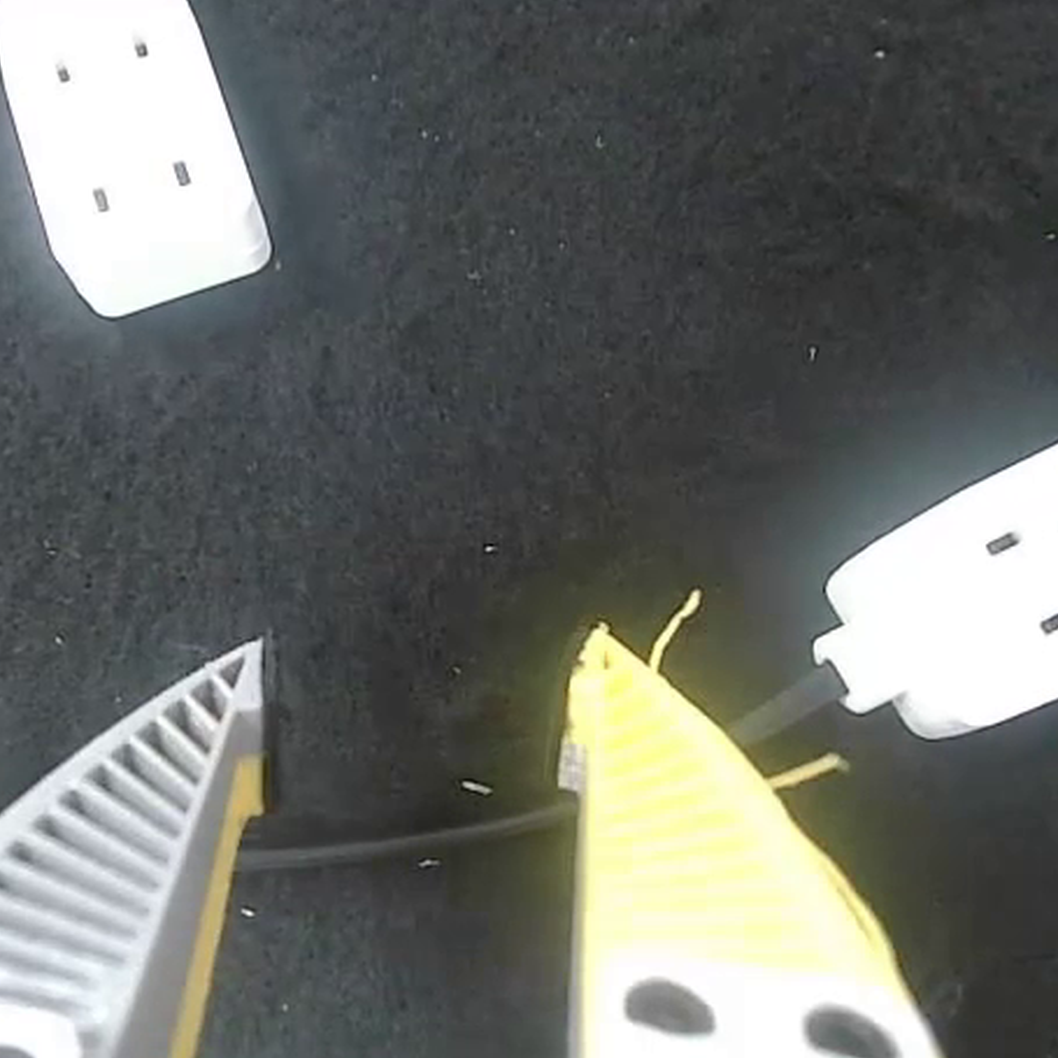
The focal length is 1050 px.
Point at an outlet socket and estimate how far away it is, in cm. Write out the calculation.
Pixel: (133, 143)
Opposite edges: (27, 162), (221, 99)
Size in the image = √((221 − 27)² + (162 − 99)²) = 204 px
Actual size ≈ 2.9 cm
Distance from the camera = focal length × actual size ÷ size in the image = 1050 × 2.9 ÷ 204 = 14.9 cm
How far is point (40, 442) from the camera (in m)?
0.163
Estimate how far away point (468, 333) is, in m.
0.167
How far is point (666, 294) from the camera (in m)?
0.172
